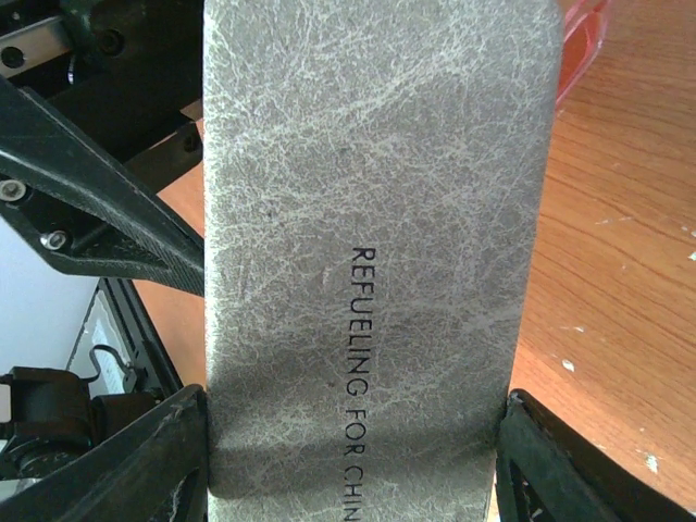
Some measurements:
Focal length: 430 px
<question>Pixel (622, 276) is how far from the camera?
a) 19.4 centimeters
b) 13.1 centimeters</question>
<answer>a</answer>
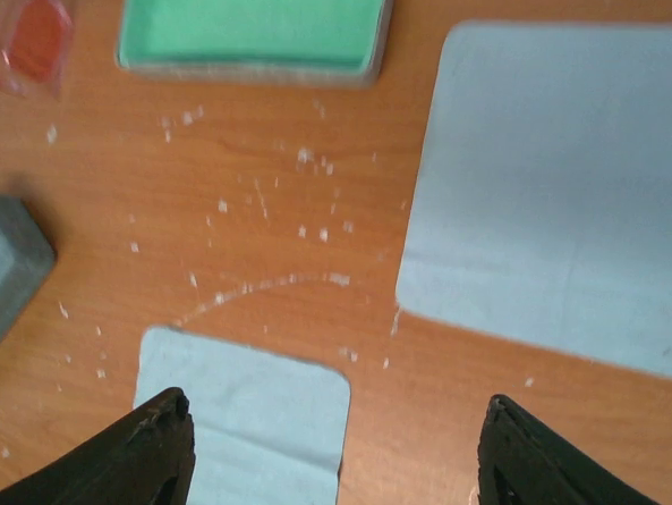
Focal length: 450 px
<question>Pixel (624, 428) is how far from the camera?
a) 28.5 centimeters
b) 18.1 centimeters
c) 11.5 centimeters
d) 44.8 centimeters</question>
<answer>b</answer>
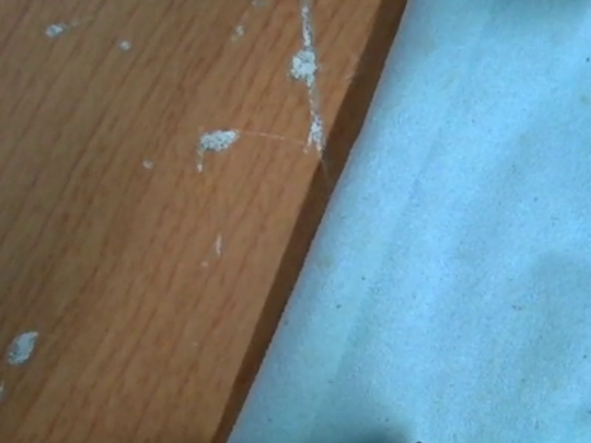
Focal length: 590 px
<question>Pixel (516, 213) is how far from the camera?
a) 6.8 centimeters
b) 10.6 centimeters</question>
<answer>b</answer>
